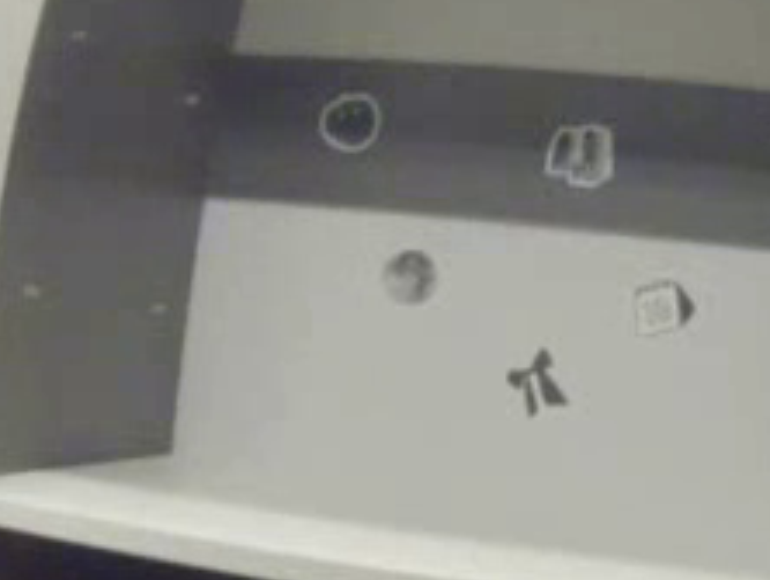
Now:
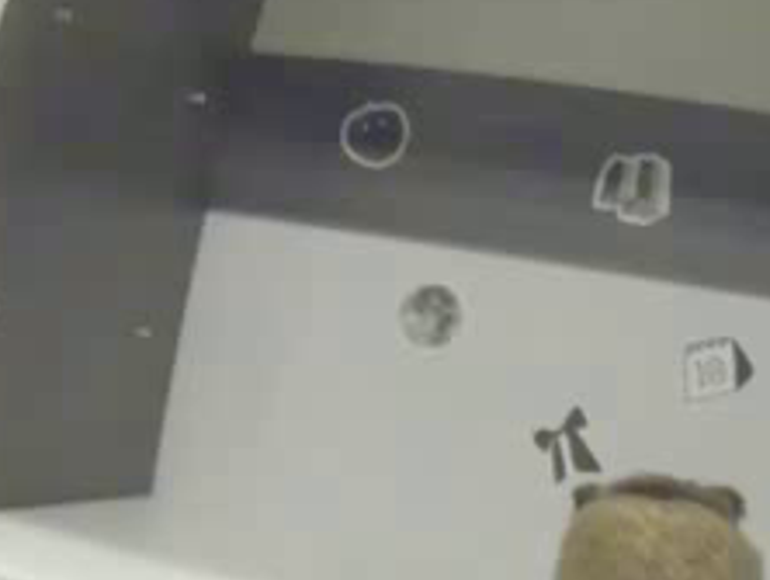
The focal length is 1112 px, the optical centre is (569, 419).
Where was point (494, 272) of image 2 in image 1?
[462, 235]
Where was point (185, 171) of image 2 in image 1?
[185, 164]
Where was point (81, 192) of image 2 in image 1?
[100, 187]
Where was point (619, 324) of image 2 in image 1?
[575, 274]
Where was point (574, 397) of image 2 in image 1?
[539, 340]
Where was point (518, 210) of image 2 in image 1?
[479, 180]
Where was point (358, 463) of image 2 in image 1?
[355, 411]
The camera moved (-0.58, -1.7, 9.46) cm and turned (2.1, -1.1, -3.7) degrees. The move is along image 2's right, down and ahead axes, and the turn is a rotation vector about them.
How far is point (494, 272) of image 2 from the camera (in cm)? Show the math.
Same point in image 1: (462, 235)
Lens distortion: too large to triangulate
Estimated depth ≈ 65.4 cm
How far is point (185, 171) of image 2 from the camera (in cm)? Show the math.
Same point in image 1: (185, 164)
Lens distortion: too large to triangulate
Estimated depth ≈ 63.2 cm
